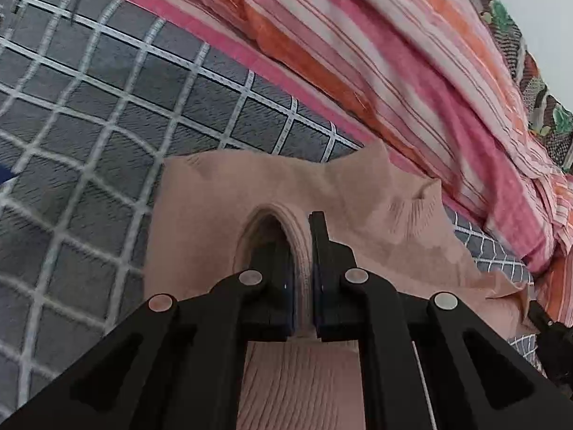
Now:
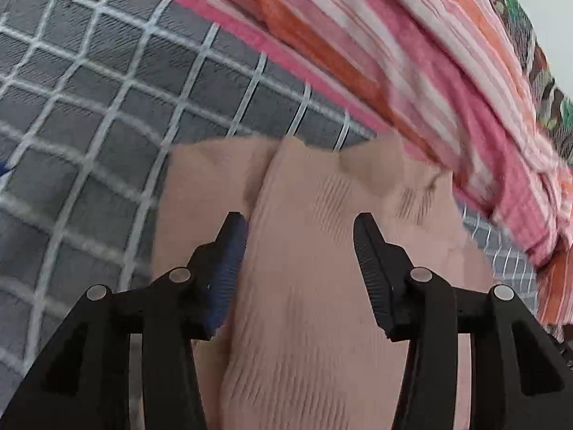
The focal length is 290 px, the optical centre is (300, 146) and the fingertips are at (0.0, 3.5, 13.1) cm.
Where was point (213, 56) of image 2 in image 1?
[205, 73]
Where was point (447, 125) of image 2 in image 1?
[436, 135]
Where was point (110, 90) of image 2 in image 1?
[108, 104]
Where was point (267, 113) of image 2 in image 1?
[256, 126]
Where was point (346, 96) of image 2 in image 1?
[333, 109]
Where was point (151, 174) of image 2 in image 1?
[145, 183]
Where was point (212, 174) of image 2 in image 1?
[204, 184]
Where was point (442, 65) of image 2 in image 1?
[427, 76]
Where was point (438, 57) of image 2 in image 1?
[423, 68]
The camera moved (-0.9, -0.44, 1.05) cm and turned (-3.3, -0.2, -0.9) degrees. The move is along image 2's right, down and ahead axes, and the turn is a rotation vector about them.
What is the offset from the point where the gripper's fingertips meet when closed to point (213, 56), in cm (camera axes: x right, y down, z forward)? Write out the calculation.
In image 1: (205, 73)
Lens distortion: small
Without the rotation = (205, 73) rotated by (3.3, 0.2, 0.9) degrees = (206, 54)
Disparity in x = 206 - 213 = -7 px, too small to triangulate
Depth: about 18.6 cm
Right of the camera: about -5.9 cm
Down from the camera: about -6.2 cm
From the fingertips = (right, down, depth) - fingertips = (-5.9, -6.2, 18.6) - (0.0, 3.5, 13.1) = (-5.9, -9.7, 5.5) cm
Between the fingers? no
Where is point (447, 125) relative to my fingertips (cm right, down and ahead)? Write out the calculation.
In image 1: (436, 135)
Lens distortion: too large to triangulate
Depth: about 30.2 cm
Right of the camera: about 17.0 cm
Down from the camera: about -2.4 cm
From the fingertips = (right, down, depth) - fingertips = (17.0, -2.4, 30.2) - (0.0, 3.5, 13.1) = (17.0, -5.9, 17.1) cm
Between the fingers? no
